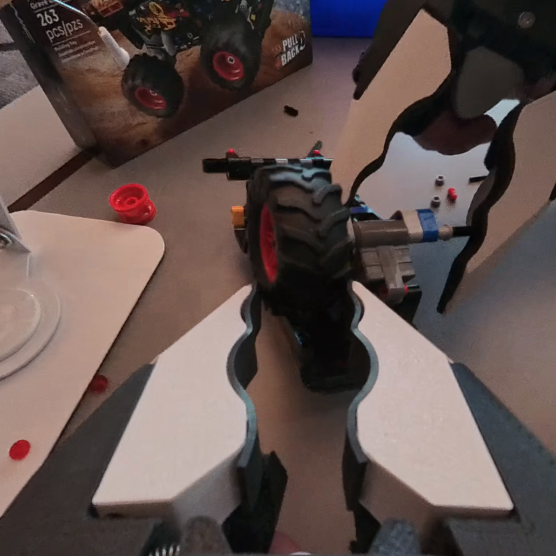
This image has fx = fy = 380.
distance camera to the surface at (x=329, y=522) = 17 centimetres
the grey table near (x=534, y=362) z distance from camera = 21 centimetres
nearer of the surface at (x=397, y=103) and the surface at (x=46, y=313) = the surface at (x=397, y=103)
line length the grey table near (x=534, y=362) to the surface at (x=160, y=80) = 38 centimetres
